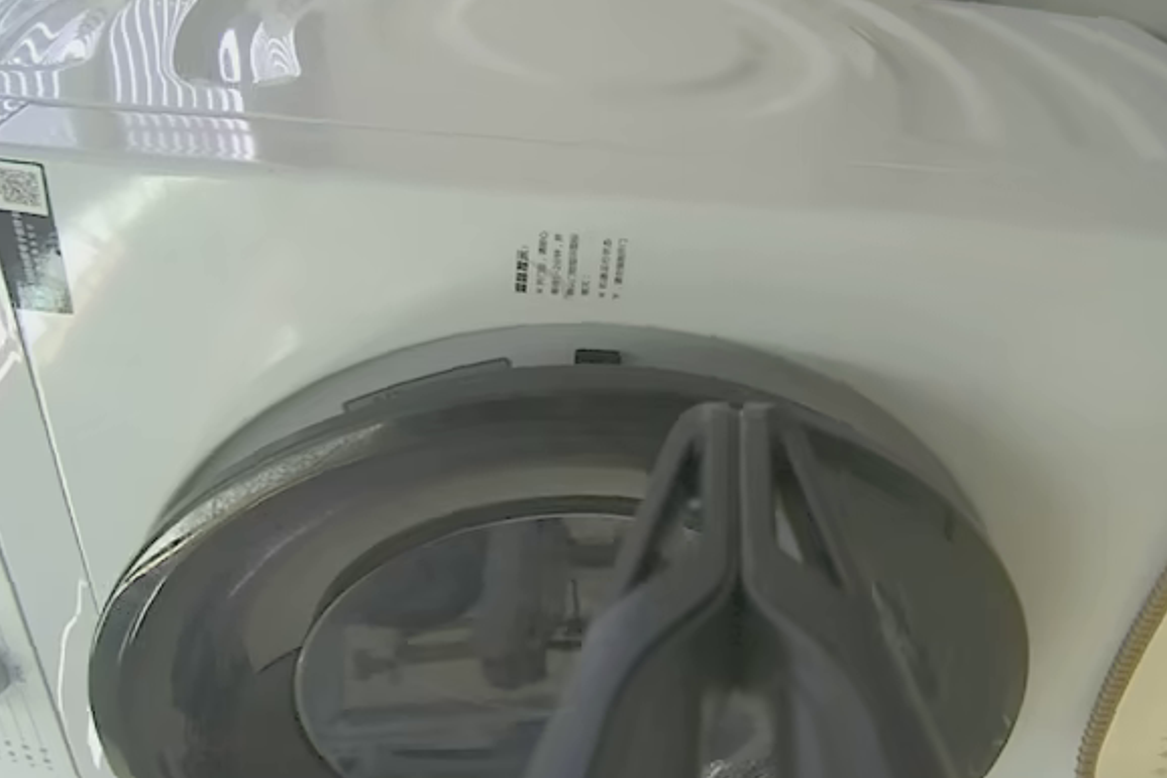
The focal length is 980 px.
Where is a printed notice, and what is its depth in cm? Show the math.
Location: (572, 261)
Edge pixels: (513, 265), (626, 265)
Size in pixels = 626 − 513 = 113 px
Physical size ≈ 4.6 cm
Distance = focal length × physical size / size in pixels = 980 × 4.6 / 113 = 39.9 cm
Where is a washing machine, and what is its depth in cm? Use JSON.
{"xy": [267, 241], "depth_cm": 38.4}
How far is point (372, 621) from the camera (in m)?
0.483
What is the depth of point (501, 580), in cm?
50.1
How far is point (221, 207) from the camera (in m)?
0.375
